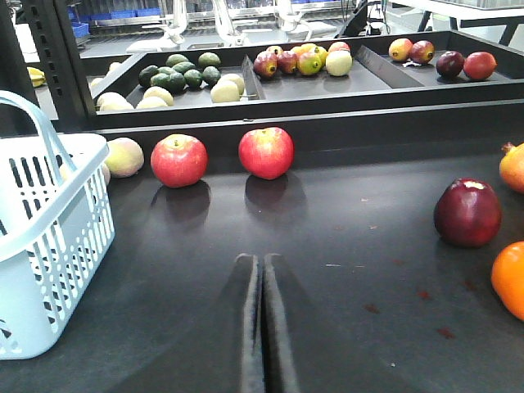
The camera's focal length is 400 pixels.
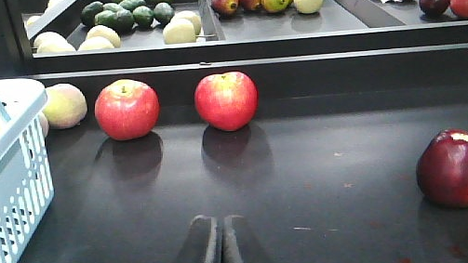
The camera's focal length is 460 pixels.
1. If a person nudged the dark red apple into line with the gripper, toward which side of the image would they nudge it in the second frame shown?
left
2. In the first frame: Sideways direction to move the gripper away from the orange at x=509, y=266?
left
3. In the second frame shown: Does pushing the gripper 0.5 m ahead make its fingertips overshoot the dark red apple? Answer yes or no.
yes
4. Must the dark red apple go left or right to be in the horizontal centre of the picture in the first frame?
left
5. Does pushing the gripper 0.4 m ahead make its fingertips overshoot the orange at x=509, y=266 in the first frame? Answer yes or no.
yes
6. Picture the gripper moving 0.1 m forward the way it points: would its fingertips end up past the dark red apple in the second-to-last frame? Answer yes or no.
no
